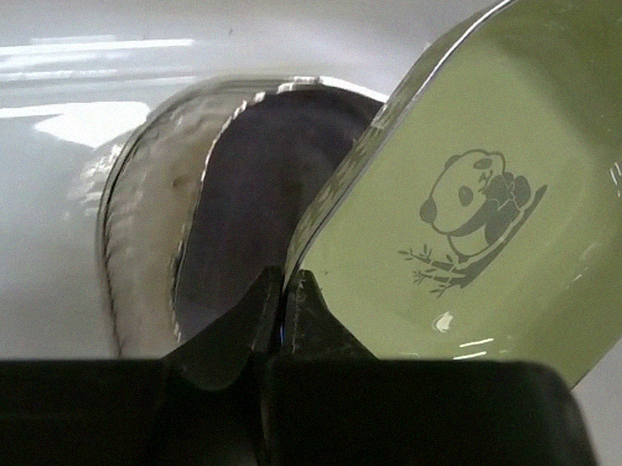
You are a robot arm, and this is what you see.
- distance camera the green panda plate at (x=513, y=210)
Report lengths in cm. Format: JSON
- {"result_cm": 17.5}
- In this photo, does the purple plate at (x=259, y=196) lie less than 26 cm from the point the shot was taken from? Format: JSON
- {"result": true}
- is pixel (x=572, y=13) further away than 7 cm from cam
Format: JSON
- {"result": true}
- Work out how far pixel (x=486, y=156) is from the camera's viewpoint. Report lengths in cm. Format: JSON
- {"result_cm": 16.3}
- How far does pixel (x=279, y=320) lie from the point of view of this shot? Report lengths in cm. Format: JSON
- {"result_cm": 10.3}
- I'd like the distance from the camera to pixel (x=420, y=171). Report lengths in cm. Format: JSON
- {"result_cm": 15.9}
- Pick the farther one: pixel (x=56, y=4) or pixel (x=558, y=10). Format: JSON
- {"result": "pixel (x=56, y=4)"}
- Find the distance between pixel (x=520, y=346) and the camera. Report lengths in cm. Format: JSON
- {"result_cm": 19.3}
